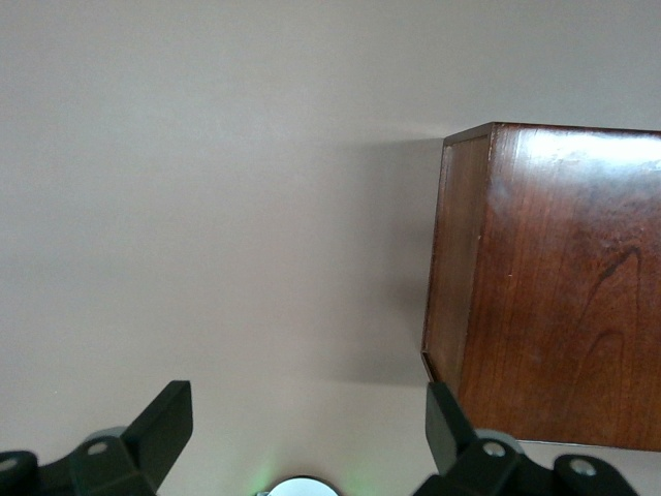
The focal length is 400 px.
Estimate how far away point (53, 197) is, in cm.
63.4
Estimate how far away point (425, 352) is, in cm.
63.7
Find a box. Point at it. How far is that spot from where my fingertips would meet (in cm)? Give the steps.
Where the fingertips would meet: pixel (308, 403), depth: about 16.4 cm
Box: pixel (558, 289), depth: about 41.5 cm
Forward = object depth - fingertip depth = 41.5 - 16.4 = 25.1 cm
Right of the fingertips: about 24.5 cm
Down from the fingertips: about -2.3 cm
Distance = sqrt(forward^2 + right^2 + down^2) = sqrt(25.1^2 + 24.5^2 + (-2.3)^2) = 35.2 cm
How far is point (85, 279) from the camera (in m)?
0.659
